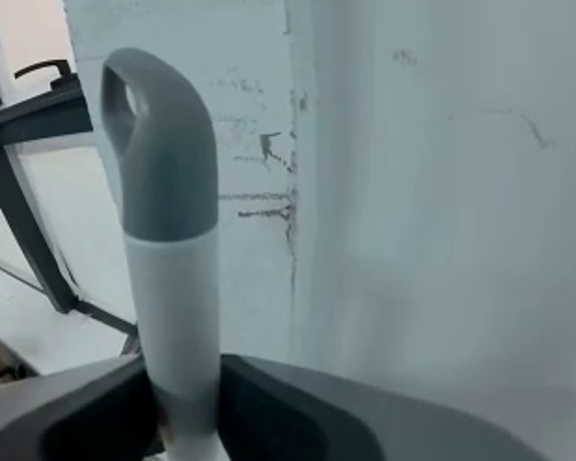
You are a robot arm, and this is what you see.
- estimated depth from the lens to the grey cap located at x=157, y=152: 2.1 inches.
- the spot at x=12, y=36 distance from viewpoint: 15.5 inches.
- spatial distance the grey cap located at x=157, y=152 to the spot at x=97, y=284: 42.5 inches.
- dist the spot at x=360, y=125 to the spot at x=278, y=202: 2.2 inches.
